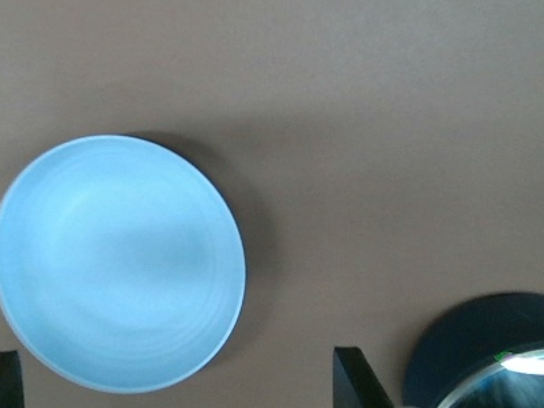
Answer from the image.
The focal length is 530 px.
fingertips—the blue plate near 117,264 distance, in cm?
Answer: Approx. 26.6 cm
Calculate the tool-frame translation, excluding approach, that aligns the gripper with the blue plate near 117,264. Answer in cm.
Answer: Left 6.3 cm, down 4.8 cm
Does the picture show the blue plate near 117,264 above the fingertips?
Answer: Yes
